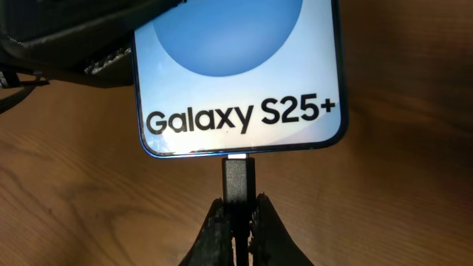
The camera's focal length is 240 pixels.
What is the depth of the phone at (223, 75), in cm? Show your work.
Real span ≈ 7.4 cm
Opposite edges: (134, 82), (342, 68)
Span in pixels = √((342 − 134)² + (82 − 68)²) = 208 px
Distance = focal length × real span / span in pixels = 240 × 7.4 / 208 = 8.5 cm
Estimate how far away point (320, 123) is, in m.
0.076
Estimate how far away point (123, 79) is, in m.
0.122
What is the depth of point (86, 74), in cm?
10.4
